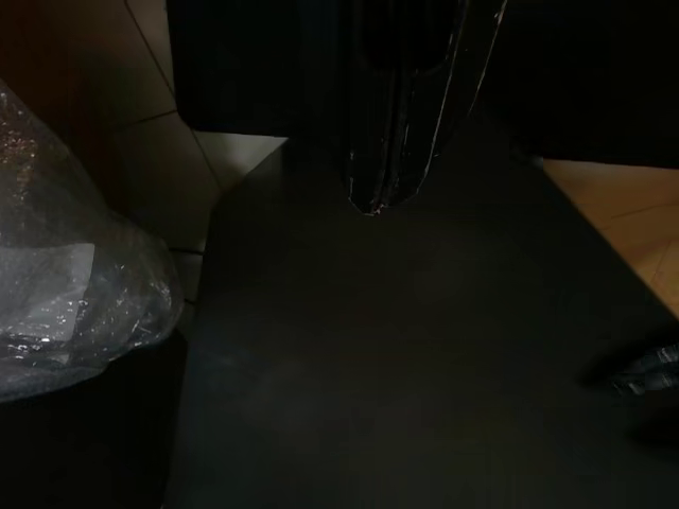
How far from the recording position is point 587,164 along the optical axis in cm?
92.4

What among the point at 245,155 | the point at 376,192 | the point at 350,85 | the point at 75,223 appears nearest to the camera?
the point at 350,85

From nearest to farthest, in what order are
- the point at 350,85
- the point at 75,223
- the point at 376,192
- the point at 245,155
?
the point at 350,85 < the point at 376,192 < the point at 75,223 < the point at 245,155

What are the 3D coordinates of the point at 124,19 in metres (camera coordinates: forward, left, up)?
(0.645, 0.329, 0.370)

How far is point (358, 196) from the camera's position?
0.312 feet

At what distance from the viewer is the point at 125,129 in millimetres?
764

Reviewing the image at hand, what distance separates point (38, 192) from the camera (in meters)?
0.431

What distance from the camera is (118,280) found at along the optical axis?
51.8cm

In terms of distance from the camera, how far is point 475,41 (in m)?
0.065

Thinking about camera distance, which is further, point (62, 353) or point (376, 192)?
point (62, 353)

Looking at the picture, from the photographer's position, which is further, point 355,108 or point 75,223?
point 75,223

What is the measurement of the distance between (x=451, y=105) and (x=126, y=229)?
1.830ft

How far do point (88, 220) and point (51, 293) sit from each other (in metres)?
0.091

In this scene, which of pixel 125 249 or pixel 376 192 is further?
pixel 125 249

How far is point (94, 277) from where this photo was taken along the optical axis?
492 millimetres

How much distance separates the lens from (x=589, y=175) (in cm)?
94.3

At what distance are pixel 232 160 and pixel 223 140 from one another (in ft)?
0.145

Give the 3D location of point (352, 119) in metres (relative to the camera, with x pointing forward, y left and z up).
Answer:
(0.073, -0.002, 0.024)

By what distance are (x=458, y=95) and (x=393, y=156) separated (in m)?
0.016

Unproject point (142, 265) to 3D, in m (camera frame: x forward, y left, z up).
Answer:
(0.552, 0.258, -0.007)

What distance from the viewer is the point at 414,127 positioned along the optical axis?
7.6 cm

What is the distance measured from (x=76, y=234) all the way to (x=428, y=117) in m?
0.498
